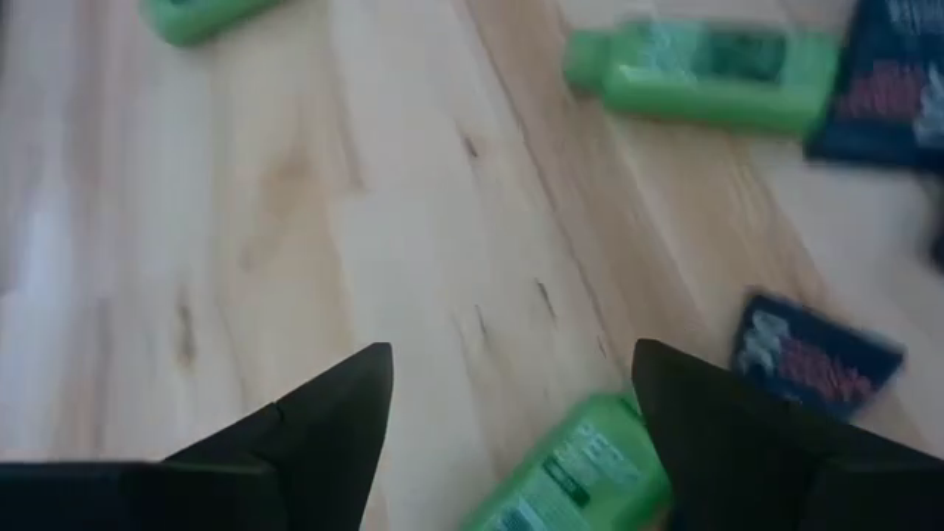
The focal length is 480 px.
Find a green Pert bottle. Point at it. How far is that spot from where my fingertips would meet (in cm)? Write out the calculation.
Where the fingertips would meet: pixel (519, 353), depth ~ 11.0 cm
Green Pert bottle: pixel (742, 75), depth ~ 17.2 cm
Ahead = object depth - fingertip depth = 17.2 - 11.0 = 6.2 cm
Right of the fingertips ~ 8.7 cm
Down from the fingertips ~ -8.9 cm
Distance = sqrt(ahead**2 + right**2 + down**2) = sqrt(6.2**2 + 8.7**2 + (-8.9)**2) = 13.9 cm
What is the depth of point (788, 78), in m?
0.168
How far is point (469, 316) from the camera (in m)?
0.192
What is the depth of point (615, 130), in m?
0.204
